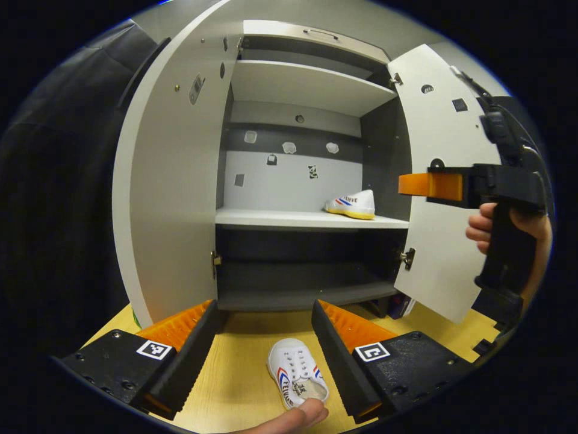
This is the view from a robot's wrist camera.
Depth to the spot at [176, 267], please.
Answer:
Roughly 156 millimetres from the viewpoint.
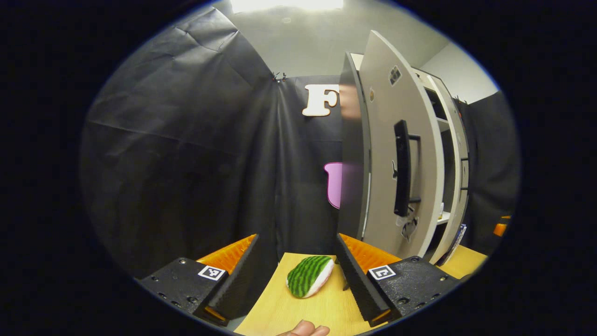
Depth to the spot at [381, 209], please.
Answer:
Roughly 280 millimetres from the viewpoint.
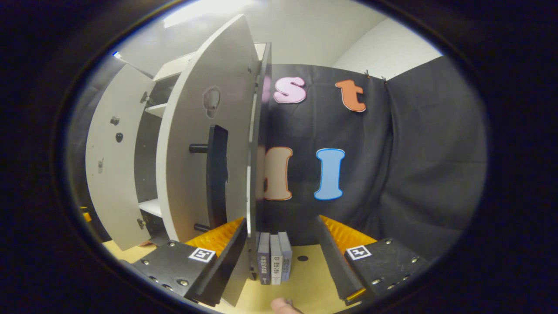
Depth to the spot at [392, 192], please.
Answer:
Roughly 610 millimetres from the viewpoint.
